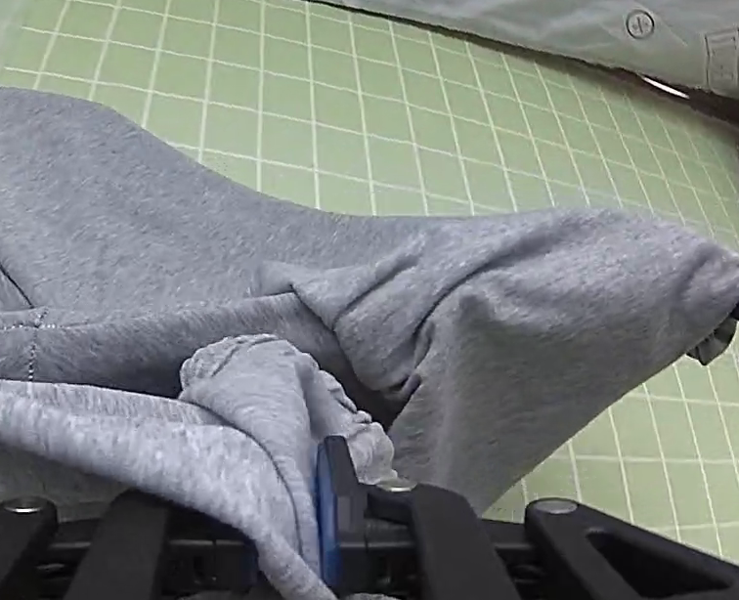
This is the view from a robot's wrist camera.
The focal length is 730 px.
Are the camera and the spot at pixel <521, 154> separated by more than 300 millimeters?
Yes.
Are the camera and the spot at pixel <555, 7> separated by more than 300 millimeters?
Yes.
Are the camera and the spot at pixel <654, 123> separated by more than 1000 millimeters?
No.
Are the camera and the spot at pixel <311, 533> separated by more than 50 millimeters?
Yes.
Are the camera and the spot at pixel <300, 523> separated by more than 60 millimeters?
Yes.
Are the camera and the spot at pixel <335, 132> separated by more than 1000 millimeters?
No.
